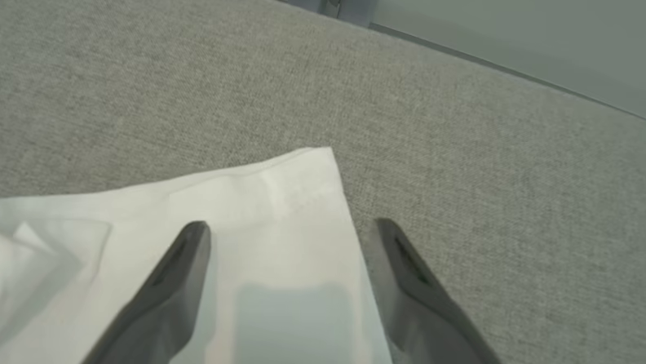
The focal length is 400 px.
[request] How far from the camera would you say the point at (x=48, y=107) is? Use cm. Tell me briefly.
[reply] About 14.4 centimetres from the camera.
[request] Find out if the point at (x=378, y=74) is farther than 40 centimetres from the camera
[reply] No
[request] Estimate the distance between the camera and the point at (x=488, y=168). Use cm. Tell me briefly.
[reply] Maybe 18.2 centimetres.
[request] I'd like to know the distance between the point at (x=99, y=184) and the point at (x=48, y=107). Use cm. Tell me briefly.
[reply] Somewhere around 4.0 centimetres.
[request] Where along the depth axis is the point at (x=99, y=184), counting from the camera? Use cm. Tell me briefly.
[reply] 13.5 centimetres.
